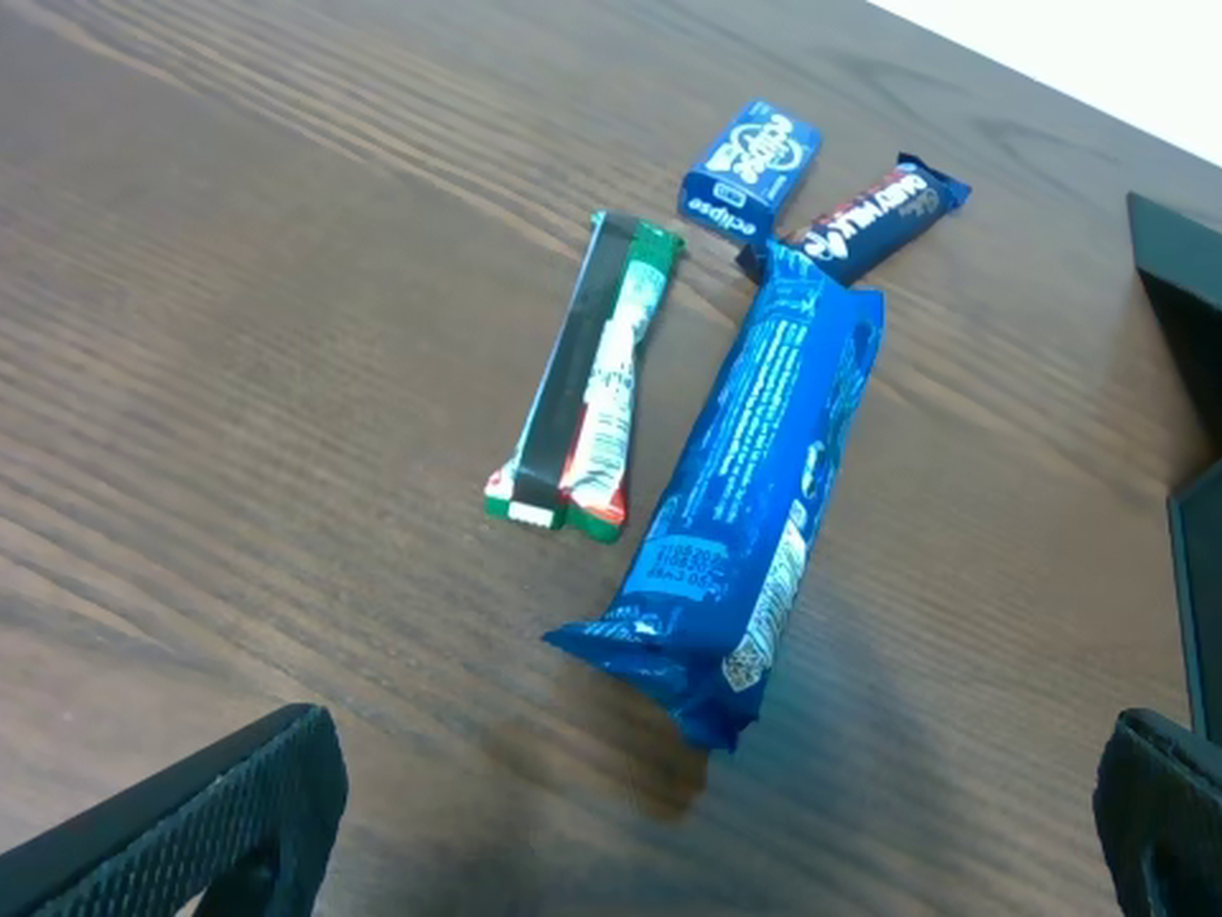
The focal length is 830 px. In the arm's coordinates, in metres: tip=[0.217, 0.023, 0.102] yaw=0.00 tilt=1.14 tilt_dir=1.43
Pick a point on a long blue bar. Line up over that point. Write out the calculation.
Long blue bar: pixel (744, 497)
Spot straight below the gripper: below the picture
Offset right in the picture ≈ 0.030 m
Offset up in the picture ≈ 0.090 m
Picture right, in the arm's axes = (cos(yaw), sin(yaw)) = (cos(0.00), sin(0.00)) = (1.000, 0.000)
Picture up, in the arm's axes = (-sin(yaw), cos(yaw)) = (0.000, 1.000)
Move = offset right · picture right + offset up · picture up = 0.030 · (1.000, 0.000) + 0.090 · (0.000, 1.000) = (0.030, 0.090) m
New position = tip + move = (0.217, 0.023) + (0.030, 0.090) = (0.247, 0.113) m
Length of the move = √(0.030² + 0.090²) = 0.095 m
Lined up before moving (within 0.02 m)? 0.095 ≥ 0.02, so no
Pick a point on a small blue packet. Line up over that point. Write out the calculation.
Small blue packet: pixel (749, 166)
Spot straight below the gripper: below the picture
Offset right in the picture ≈ 0.041 m
Offset up in the picture ≈ 0.272 m
Picture right, in the arm's axes = (cos(yaw), sin(yaw)) = (cos(0.00), sin(0.00)) = (1.000, 0.000)
Picture up, in the arm's axes = (-sin(yaw), cos(yaw)) = (0.000, 1.000)
Move = offset right · picture right + offset up · picture up = 0.041 · (1.000, 0.000) + 0.272 · (0.000, 1.000) = (0.041, 0.272) m
New position = tip + move = (0.217, 0.023) + (0.041, 0.272) = (0.258, 0.295) m
Length of the move = √(0.041² + 0.272²) = 0.275 m
Lined up before moving (within 0.02 m)? 0.275 ≥ 0.02, so no
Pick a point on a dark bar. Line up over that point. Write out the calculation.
Dark bar: pixel (871, 217)
Spot straight below the gripper: below the picture
Offset right in the picture ≈ 0.096 m
Offset up in the picture ≈ 0.265 m
Picture right, in the arm's axes = (cos(yaw), sin(yaw)) = (cos(0.00), sin(0.00)) = (1.000, 0.000)
Picture up, in the arm's axes = (-sin(yaw), cos(yaw)) = (0.000, 1.000)
Move = offset right · picture right + offset up · picture up = 0.096 · (1.000, 0.000) + 0.265 · (0.000, 1.000) = (0.096, 0.265) m
New position = tip + move = (0.217, 0.023) + (0.096, 0.265) = (0.313, 0.288) m
Length of the move = √(0.096² + 0.265²) = 0.282 m
Lined up before moving (within 0.02 m)? 0.282 ≥ 0.02, so no
